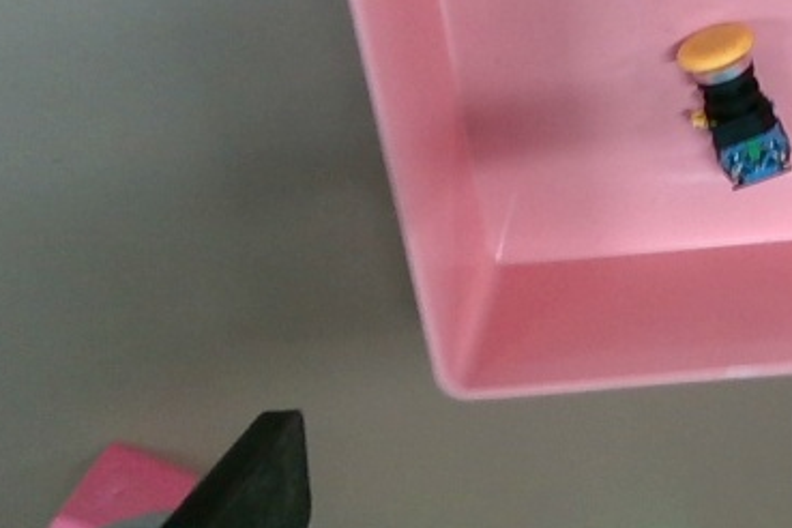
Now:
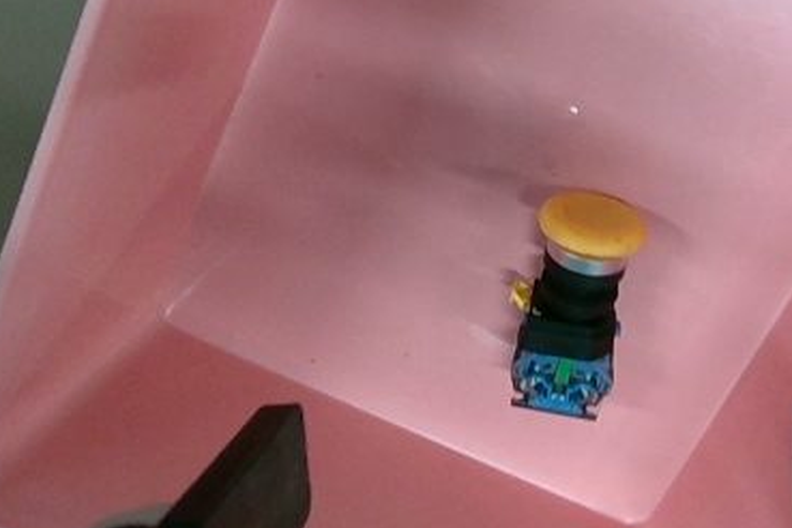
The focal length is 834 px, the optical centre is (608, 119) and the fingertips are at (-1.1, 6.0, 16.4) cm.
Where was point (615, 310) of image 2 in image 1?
[762, 92]
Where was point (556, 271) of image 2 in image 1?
[710, 90]
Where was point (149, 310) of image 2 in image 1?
[487, 261]
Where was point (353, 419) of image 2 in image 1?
[645, 261]
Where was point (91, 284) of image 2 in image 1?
[451, 263]
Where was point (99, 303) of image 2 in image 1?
[461, 272]
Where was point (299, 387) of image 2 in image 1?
[601, 259]
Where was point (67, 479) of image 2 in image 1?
[508, 355]
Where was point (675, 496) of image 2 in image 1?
out of view
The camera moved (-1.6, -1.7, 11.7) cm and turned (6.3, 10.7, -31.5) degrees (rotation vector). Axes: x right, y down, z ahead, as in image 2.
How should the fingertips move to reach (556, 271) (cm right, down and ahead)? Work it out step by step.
In image 1: (710, 90)
Lens distortion: small
Corrected for the turn = (710, 90) rotated by (-6.3, -10.7, 31.5) degrees = (537, 193)
Parallax in y = 193 - 271 = -78 px
Pixels from centre = 193 - 119 = 74 px
Depth = (focal length · move down - pixels from centre · move ahead) / parallax = (834 · (-1.7) - 74 · 11.7) / (-78) = (-1417.8 - 865.8) / (-78) = -2283.6 / (-78) = 29.3 cm
Right of the camera = (x - centre x) · depth / focal length = (556 - 608) · 29.3 / 834 = -1.8 cm
Down from the camera = (y - centre y) · depth / focal length = (271 - 119) · 29.3 / 834 = 5.3 cm
From the fingertips = (right, down, depth) - fingertips = (-1.8, 5.3, 29.3) - (-1.1, 6.0, 16.4) = (-0.7, -0.7, 12.9) cm
Between the fingers? no
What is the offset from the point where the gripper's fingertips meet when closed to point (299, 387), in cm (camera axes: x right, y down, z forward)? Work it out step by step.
In image 1: (601, 259)
Lens distortion: small
Corrected for the turn = (601, 259) rotated by (-6.3, -10.7, 31.5) degrees = (347, 287)
Parallax in y = 287 - 387 = -100 px
Pixels from centre = 287 - 119 = 168 px
Depth = (focal length · move down - pixels from centre · move ahead) / parallax = (834 · (-1.7) - 168 · 11.7) / (-100) = (-1417.8 - 1965.6) / (-100) = -3383.4 / (-100) = 33.8 cm
Right of the camera ≈ -12.7 cm
Down from the camera ≈ 11.0 cm
From the fingertips = (right, down, depth) - fingertips = (-12.7, 11.0, 33.8) - (-1.1, 6.0, 16.4) = (-11.6, 5.0, 17.4) cm
Between the fingers? no
